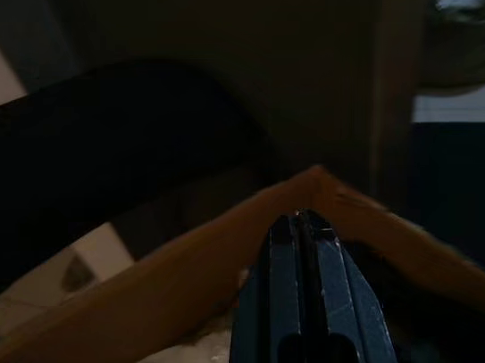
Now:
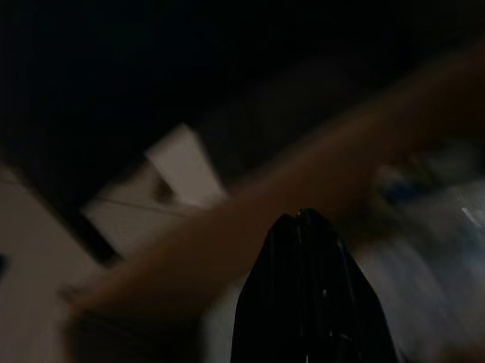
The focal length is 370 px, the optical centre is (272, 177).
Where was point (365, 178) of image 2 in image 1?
[226, 279]
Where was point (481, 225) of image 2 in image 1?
hidden
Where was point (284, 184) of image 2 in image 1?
[145, 281]
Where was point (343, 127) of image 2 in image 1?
[190, 240]
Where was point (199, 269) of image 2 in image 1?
[75, 349]
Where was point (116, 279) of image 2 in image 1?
out of view
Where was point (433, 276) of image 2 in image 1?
hidden
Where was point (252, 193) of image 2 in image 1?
[117, 288]
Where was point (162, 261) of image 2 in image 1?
[39, 340]
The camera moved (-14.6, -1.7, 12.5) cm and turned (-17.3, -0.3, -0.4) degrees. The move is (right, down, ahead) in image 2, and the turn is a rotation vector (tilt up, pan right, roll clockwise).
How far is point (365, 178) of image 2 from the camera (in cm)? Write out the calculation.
Same point in image 1: (226, 279)
Lens distortion: small
Corrected for the turn = (226, 279) rotated by (17.3, 0.3, 0.4) degrees = (229, 164)
Shift in x = 229 - 365 = -136 px
Pixels from centre = 229 - 272 = -43 px
Depth = (focal length * move right - pixels from centre * move ahead) / shift = (370 * (-14.6) - (-43) * 12.5) / (-136) = (-5402 - (-537.5)) / (-136) = -4864.5 / (-136) = 35.8 cm
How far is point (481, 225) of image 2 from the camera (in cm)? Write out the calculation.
Same point in image 1: hidden, so can't triangulate
Depth ≈ 28.3 cm
